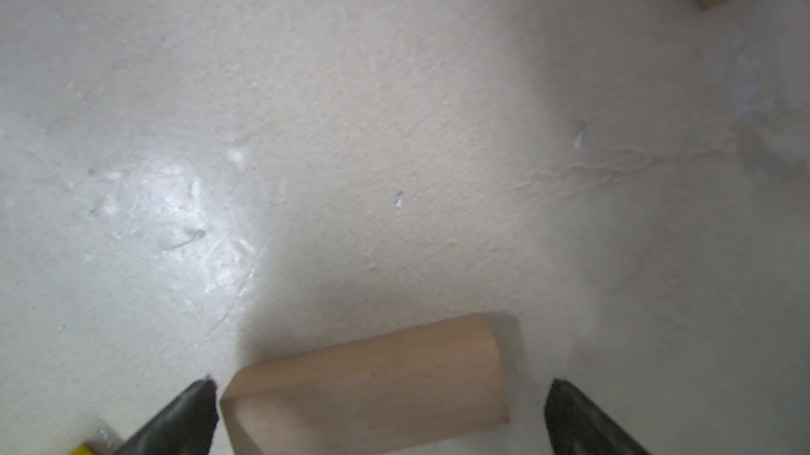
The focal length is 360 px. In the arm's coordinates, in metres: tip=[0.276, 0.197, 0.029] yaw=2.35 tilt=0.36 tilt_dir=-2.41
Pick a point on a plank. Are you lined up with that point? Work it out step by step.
Plank: at (366, 397)
Spot straight below the gripper: (377, 400)
Offset right in the image ≈ -0.004 m
Offset up in the image ≈ 0.001 m
Image right, in the arm's axes = (cos(yaw), sin(yaw)) = (cos(2.35), sin(2.35)) = (-0.703, 0.711)
Image up, in the arm's axes = (-sin(yaw), cos(yaw)) = (-0.711, -0.703)
Move = offset right × image right + offset up × image up = -0.004 × (-0.703, 0.711) + 0.001 × (-0.711, -0.703) = (0.002, -0.004) m
Target = tip + move = (0.276, 0.197) + (0.002, -0.004) = (0.278, 0.193) m
Length of the move = √(0.002² + (-0.004)²) = 0.004 m
Lined up (within 0.02 m)? 0.004 < 0.02, so yes
